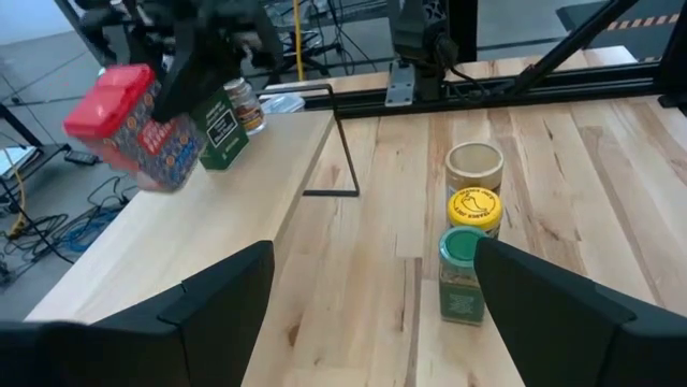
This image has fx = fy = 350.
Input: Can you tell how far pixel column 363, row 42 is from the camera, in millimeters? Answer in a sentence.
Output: Pixel column 363, row 42 has a depth from the camera of 2734 mm.
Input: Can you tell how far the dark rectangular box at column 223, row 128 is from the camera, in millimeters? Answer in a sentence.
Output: The dark rectangular box at column 223, row 128 has a depth from the camera of 375 mm.
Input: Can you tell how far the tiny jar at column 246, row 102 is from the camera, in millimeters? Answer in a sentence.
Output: The tiny jar at column 246, row 102 has a depth from the camera of 405 mm.
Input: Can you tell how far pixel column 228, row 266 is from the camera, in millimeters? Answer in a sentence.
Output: Pixel column 228, row 266 has a depth from the camera of 84 mm.
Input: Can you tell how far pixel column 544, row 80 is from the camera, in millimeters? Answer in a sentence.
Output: Pixel column 544, row 80 has a depth from the camera of 606 mm.
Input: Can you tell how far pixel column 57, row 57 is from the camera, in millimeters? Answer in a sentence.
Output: Pixel column 57, row 57 has a depth from the camera of 4048 mm.
